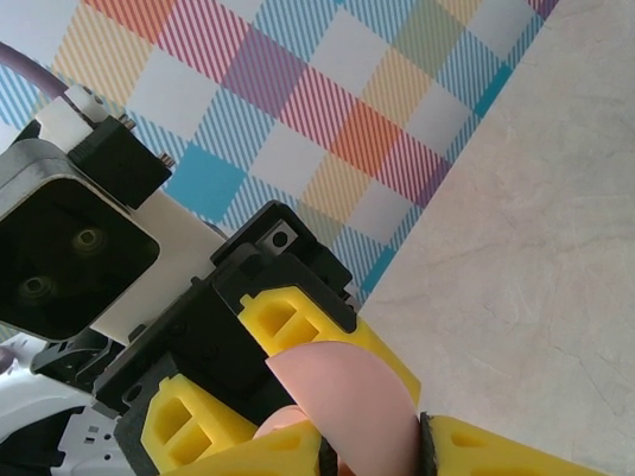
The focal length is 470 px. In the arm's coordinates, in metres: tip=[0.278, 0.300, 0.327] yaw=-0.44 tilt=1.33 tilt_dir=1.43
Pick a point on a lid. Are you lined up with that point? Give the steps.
Lid: at (350, 408)
Where the gripper would land, going straight down: (374, 442)
Offset right in the image ≈ 0.007 m (as if seen from straight overhead; perspective puts the point's pixel left of the landing spot)
Offset up in the image ≈ 0.001 m
Image right, in the arm's axes = (cos(yaw), sin(yaw)) = (cos(-0.44), sin(-0.44)) = (0.905, -0.426)
Image up, in the arm's axes = (-sin(yaw), cos(yaw)) = (0.426, 0.905)
Move = offset right · image right + offset up · image up = 0.007 · (0.905, -0.426) + 0.001 · (0.426, 0.905) = (0.007, -0.002) m
Target = tip + move = (0.278, 0.300) + (0.007, -0.002) = (0.285, 0.298) m
Distance to move = √(0.007² + (-0.002)²) = 0.007 m
Lined up (within 0.02 m)? 0.007 < 0.02, so yes
